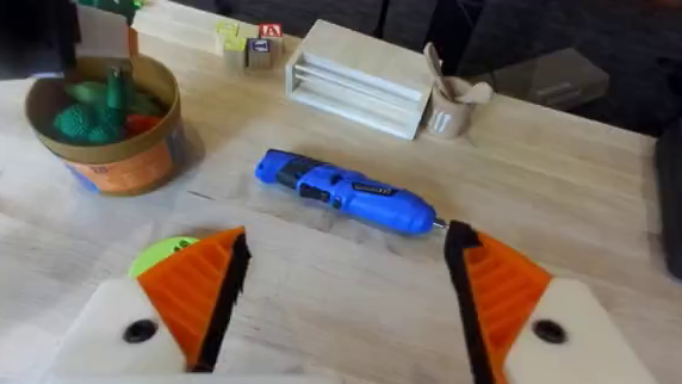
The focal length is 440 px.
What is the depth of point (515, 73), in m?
1.656
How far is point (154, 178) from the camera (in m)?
0.475
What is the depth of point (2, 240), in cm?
45.0
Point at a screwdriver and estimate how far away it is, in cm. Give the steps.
Location: (347, 190)
Edges: (261, 158), (436, 225)
Size in pixels = sqrt((436 - 261)**2 + (225 - 158)**2) = 187 px
True size ~ 20.8 cm
Distance = focal length * true size / size in pixels = 440 * 20.8 / 187 = 48.9 cm
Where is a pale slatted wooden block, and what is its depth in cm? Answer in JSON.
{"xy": [361, 78], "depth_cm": 56.0}
